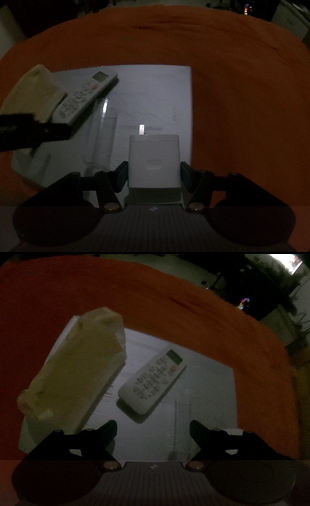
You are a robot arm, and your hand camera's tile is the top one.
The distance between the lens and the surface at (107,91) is 21 cm.
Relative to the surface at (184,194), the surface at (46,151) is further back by 3 cm.
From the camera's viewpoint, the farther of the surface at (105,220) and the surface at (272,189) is the surface at (272,189).
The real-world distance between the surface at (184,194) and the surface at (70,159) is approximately 16 cm.
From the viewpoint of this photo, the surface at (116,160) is 17 cm away.
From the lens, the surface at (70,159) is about 17 cm away.
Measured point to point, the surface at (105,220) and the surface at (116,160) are 13 cm apart.
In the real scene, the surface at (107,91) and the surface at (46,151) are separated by 14 cm, point to point.
